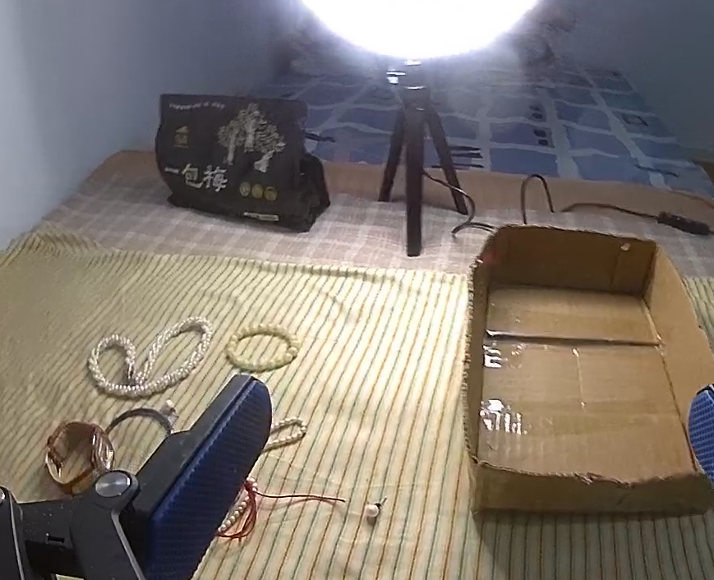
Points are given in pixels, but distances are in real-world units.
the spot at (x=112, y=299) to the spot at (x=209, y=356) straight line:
0.15 metres
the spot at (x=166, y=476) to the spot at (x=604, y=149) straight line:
0.94 metres
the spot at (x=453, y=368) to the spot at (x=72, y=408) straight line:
0.33 metres
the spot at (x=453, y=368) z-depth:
0.40 metres
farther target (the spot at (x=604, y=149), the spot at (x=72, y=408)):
The spot at (x=604, y=149)
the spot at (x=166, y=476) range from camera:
0.08 metres
